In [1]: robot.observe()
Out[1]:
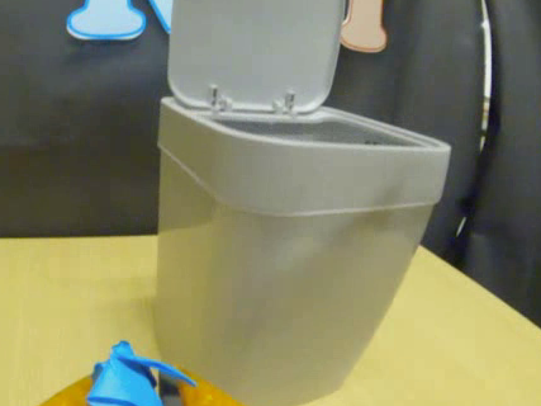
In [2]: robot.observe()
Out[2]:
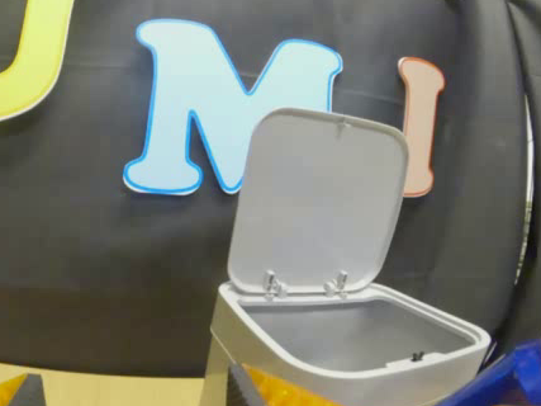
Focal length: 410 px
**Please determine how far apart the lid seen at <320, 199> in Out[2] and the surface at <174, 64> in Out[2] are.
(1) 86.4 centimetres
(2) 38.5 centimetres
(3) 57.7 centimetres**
(2) 38.5 centimetres

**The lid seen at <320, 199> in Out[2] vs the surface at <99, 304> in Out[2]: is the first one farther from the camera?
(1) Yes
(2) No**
(2) No

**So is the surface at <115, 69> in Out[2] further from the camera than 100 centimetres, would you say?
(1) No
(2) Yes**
(1) No

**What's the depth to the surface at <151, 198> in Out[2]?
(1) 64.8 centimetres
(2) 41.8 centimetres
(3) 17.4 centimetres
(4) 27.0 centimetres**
(1) 64.8 centimetres

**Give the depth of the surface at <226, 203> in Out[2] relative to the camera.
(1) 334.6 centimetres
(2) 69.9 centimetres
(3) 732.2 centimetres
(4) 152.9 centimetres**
(2) 69.9 centimetres

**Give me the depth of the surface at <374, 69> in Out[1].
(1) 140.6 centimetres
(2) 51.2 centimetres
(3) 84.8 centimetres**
(3) 84.8 centimetres

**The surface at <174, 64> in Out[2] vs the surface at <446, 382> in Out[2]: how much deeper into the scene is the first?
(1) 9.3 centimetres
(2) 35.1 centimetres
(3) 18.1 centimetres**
(2) 35.1 centimetres

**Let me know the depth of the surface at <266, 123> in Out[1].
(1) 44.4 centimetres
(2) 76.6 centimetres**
(1) 44.4 centimetres

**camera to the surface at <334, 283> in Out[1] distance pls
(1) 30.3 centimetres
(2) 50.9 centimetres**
(1) 30.3 centimetres

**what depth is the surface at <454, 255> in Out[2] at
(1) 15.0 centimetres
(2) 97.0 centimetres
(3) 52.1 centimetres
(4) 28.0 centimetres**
(2) 97.0 centimetres

